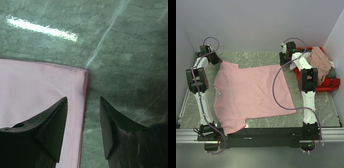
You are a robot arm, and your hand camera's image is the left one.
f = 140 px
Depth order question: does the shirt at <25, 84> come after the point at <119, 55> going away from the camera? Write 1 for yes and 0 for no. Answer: 1
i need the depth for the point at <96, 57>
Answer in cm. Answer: The point at <96, 57> sits about 16.4 centimetres away.
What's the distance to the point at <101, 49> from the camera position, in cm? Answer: The camera is 16.0 centimetres from the point at <101, 49>.
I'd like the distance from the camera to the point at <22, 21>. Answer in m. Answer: The point at <22, 21> sits about 0.165 metres away.
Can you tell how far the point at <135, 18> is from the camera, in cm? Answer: It's about 14.4 centimetres away.
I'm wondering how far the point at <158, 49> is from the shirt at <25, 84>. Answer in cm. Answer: Around 17.1 centimetres, point to point.
